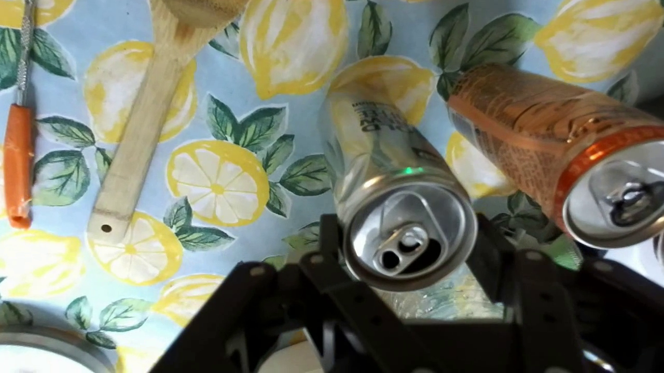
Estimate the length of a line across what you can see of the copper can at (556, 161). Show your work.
True size ~ 6.6 cm
Opposite edges: (542, 211), (579, 87)
Apparent size = sqrt((579 - 542)**2 + (211 - 87)**2) = 129 px
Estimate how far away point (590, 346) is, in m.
0.117
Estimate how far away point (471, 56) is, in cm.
26.9
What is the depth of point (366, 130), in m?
0.189
